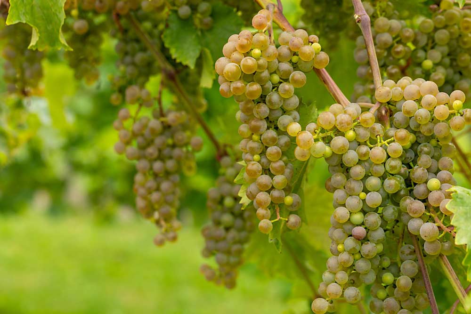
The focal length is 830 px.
Query: What's the actual width across the background grape cluster at <157, 158>?
A) 0.05 metres
B) 0.08 metres
Result: B)
Query: The background grape cluster at <157, 158> — real length?
A) 0.08 metres
B) 0.55 metres
C) 0.16 metres
D) 0.29 metres
Result: C)
Query: How long is the hanging grape bunch at <268, 109>, as best you can tell?
A) 0.17 metres
B) 0.11 metres
Result: A)
Query: Between the hanging grape bunch at <268, 109> and the background grape cluster at <157, 158>, what's closest to the camera?
A) the hanging grape bunch
B) the background grape cluster
Result: A)
